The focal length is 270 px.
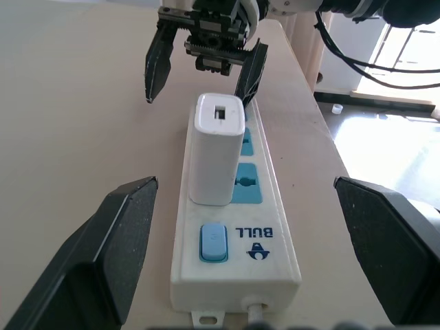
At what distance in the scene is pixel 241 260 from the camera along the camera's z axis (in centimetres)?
12.4

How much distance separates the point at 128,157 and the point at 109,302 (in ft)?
0.529

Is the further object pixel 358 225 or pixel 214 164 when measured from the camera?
pixel 214 164

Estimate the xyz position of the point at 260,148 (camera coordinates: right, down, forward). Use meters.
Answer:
(0.028, -0.012, 0.184)

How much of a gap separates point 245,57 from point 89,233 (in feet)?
0.651

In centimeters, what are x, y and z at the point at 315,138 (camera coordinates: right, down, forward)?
(8.9, -2.6, 25.5)

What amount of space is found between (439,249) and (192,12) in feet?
0.716

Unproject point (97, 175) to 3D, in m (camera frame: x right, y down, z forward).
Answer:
(-0.089, 0.007, 0.197)

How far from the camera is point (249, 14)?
0.225 metres

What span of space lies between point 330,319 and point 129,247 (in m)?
0.120

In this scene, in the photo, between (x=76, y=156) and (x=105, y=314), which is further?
(x=76, y=156)

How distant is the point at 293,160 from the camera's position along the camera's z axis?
8.99 inches

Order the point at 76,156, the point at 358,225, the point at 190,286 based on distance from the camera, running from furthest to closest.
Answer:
the point at 76,156 → the point at 190,286 → the point at 358,225

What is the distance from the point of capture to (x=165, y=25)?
0.733ft

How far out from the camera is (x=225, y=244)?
4.98 inches

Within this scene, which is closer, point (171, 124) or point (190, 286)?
point (190, 286)

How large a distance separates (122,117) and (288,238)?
7.54 inches

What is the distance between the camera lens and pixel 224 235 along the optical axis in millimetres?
129

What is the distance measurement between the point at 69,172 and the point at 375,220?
7.67 inches

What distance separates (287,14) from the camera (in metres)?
0.273

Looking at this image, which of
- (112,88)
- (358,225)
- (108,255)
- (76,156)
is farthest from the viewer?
(112,88)

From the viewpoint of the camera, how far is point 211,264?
12.1 cm

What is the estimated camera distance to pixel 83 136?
228 millimetres
